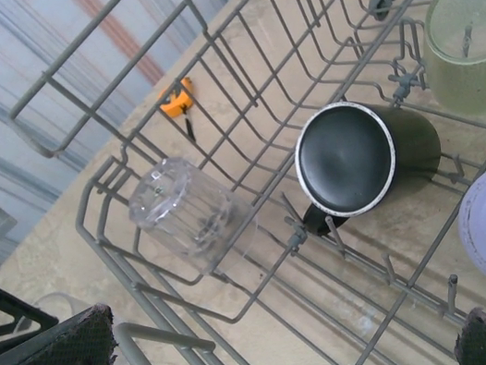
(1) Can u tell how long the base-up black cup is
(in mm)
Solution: 114
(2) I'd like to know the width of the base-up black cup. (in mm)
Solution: 74
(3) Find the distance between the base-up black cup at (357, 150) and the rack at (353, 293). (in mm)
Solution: 124
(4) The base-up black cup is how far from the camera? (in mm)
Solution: 251
